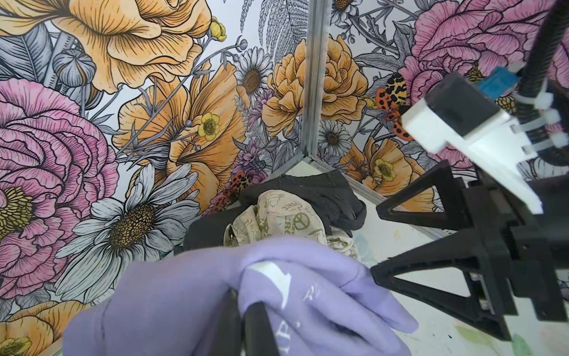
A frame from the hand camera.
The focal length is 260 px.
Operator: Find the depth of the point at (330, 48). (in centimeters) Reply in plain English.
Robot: Around 67.1 centimeters.
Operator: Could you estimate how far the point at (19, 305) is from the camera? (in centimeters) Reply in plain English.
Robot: The depth is 40.6 centimeters.
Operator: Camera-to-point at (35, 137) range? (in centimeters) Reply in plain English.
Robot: Around 31.7 centimeters.
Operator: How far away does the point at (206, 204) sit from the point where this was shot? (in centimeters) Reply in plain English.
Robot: 65.4 centimeters.
